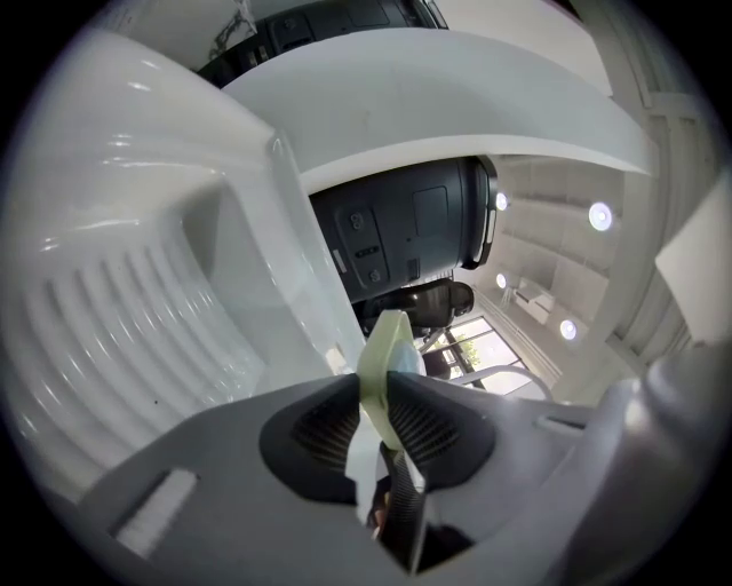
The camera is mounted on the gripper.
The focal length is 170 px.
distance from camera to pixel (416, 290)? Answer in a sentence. From where the picture was taken, pixel (416, 290) is about 107.7 centimetres away.
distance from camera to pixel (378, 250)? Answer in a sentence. From where the picture was taken, pixel (378, 250) is about 59.1 centimetres away.
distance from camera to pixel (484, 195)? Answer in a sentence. From where the picture was taken, pixel (484, 195) is about 46.4 centimetres away.
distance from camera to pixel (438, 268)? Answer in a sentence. From where the picture was taken, pixel (438, 268) is about 68.7 centimetres away.
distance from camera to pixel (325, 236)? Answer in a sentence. From where the picture was taken, pixel (325, 236) is about 53.3 centimetres away.
